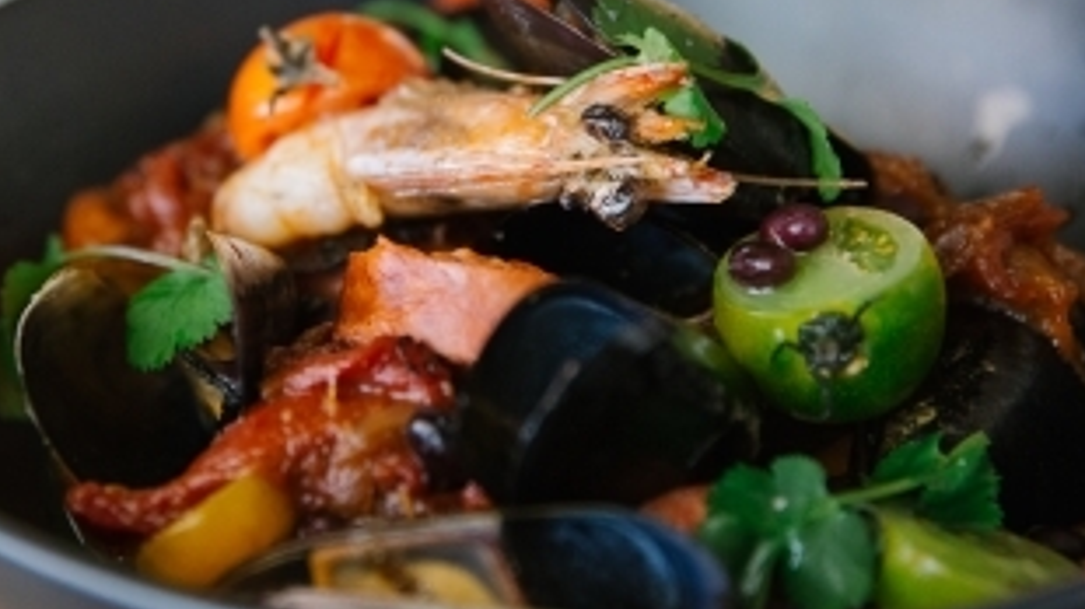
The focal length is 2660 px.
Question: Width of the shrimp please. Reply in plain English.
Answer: The width of the shrimp is 1.8 cm.

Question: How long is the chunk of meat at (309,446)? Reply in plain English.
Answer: Lengthwise, the chunk of meat at (309,446) comes in at around 5.6 cm.

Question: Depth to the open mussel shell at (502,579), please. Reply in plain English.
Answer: In camera coordinates, the open mussel shell at (502,579) has a depth of 32.9 cm.

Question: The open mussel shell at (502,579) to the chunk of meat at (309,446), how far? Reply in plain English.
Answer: The direct distance between the open mussel shell at (502,579) and the chunk of meat at (309,446) works out to 5.6 cm.

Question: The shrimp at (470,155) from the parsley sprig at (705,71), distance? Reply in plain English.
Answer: The distance of the shrimp at (470,155) from the parsley sprig at (705,71) is about 3.8 cm.

